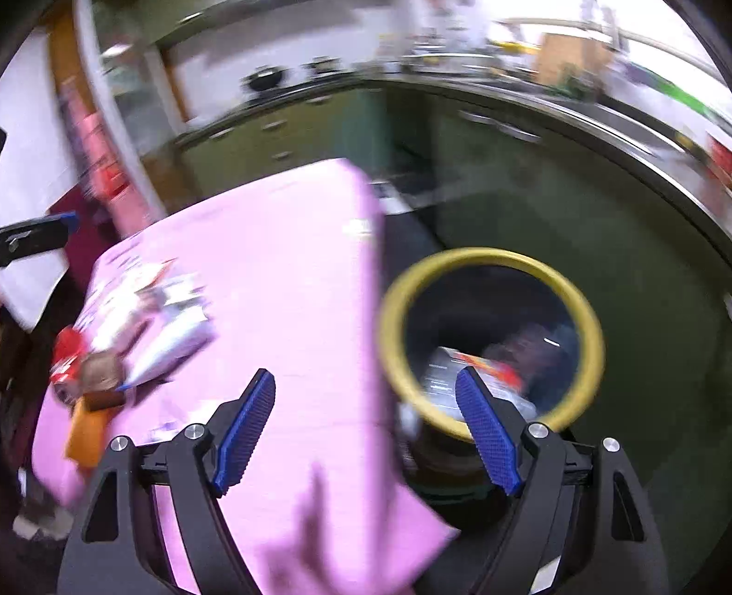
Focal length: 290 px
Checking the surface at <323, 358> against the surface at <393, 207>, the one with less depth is the surface at <323, 358>.
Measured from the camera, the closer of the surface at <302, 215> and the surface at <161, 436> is the surface at <161, 436>.
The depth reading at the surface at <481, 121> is 59.8 cm.
